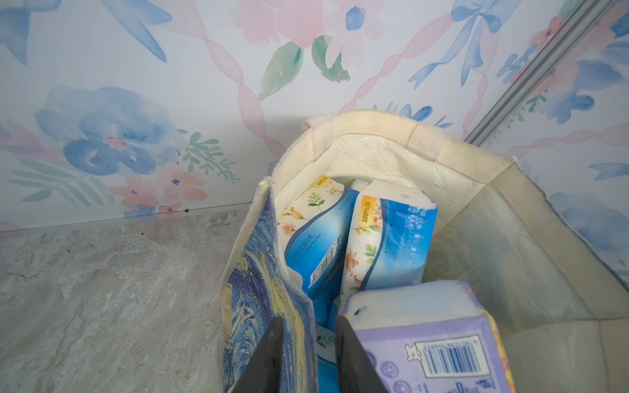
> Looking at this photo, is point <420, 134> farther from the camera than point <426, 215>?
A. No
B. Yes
B. Yes
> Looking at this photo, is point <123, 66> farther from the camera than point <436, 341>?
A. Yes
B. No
A. Yes
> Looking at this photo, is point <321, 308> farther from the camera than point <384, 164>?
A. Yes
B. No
B. No
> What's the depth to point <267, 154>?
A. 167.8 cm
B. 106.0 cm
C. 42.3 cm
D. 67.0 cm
C. 42.3 cm
